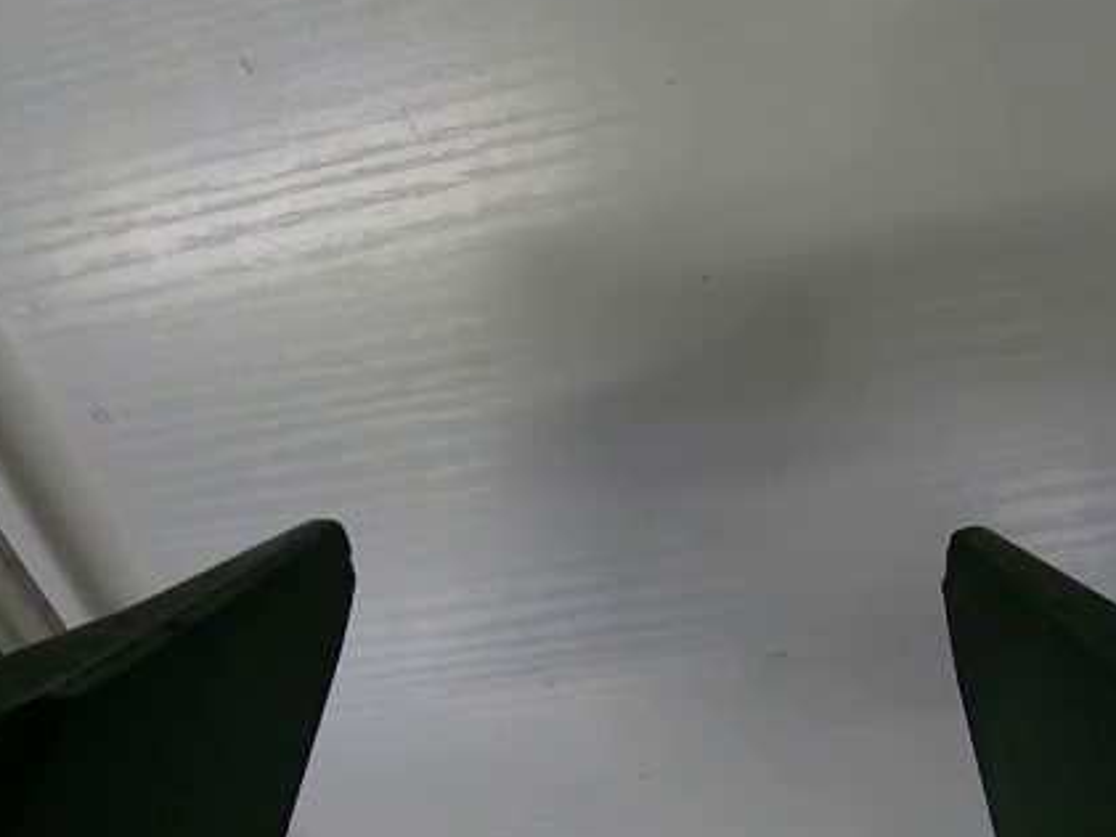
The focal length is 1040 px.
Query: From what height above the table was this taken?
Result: Approximately 188 mm
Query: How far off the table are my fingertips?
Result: Approximately 50 mm
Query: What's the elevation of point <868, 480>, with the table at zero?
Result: Approximately 0 mm
